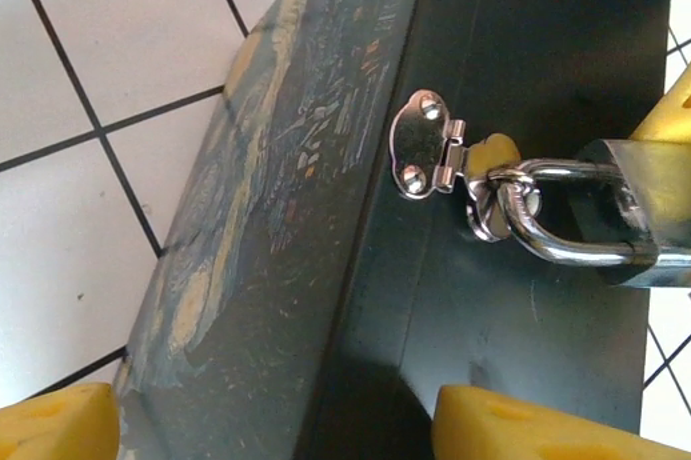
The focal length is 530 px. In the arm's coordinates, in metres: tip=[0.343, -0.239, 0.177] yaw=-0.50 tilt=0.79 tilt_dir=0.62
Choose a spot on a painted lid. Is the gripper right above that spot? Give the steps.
Painted lid: pixel (244, 243)
Going straight down, the gripper lands at: (276, 411)
Offset right in the picture ~ 0.011 m (measured parallel to the ground, though from here the point appears left of the landing spot)
Offset up in the picture ~ 0.040 m
Picture right, in the arm's axes = (cos(yaw), sin(yaw)) = (cos(-0.50), sin(-0.50)) = (0.878, -0.479)
Picture up, in the arm's axes = (-sin(yaw), cos(yaw)) = (0.479, 0.878)
Move = offset right * picture right + offset up * picture up = 0.011 * (0.878, -0.479) + 0.040 * (0.479, 0.878) = (0.029, 0.030) m
Goal = tip + move = (0.343, -0.239) + (0.029, 0.030) = (0.372, -0.209) m
Length of the move = sqrt(0.029**2 + 0.030**2) = 0.042 m
Lined up (within 0.02 m)? 0.042 >= 0.02, so no
